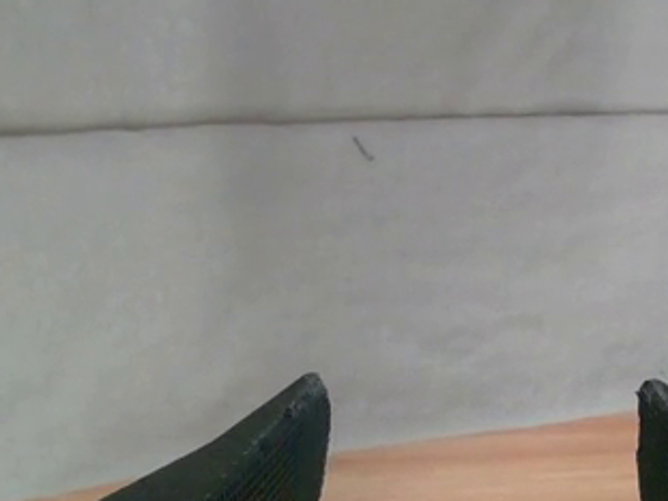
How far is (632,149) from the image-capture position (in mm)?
277

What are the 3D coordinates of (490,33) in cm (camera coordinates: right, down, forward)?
(4.9, -6.8, 26.2)

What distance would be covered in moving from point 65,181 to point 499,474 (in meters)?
0.182

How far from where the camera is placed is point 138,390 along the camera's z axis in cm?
28.2

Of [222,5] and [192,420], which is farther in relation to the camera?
[192,420]

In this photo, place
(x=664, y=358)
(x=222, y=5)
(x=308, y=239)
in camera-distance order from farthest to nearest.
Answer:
(x=664, y=358)
(x=308, y=239)
(x=222, y=5)

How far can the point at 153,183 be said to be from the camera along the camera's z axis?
263 mm

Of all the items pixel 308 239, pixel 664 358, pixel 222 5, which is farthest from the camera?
pixel 664 358

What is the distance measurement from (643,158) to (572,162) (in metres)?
0.026

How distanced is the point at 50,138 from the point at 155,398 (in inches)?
3.42

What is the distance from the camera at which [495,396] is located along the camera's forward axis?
0.301 metres

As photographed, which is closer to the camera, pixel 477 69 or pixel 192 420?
pixel 477 69

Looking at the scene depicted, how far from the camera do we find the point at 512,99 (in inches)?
10.58

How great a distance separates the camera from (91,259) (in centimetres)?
26.8

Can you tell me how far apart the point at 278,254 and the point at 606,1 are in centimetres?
13.3

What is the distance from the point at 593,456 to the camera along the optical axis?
31.6 centimetres

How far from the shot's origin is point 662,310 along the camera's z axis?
29.5cm

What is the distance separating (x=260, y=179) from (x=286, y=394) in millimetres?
135

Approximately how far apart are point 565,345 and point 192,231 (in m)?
0.136

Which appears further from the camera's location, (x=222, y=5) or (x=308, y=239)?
(x=308, y=239)

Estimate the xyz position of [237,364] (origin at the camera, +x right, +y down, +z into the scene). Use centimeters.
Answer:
(-3.1, 3.8, 28.3)

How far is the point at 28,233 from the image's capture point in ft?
0.864

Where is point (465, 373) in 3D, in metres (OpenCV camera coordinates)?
(0.047, 0.044, 0.295)
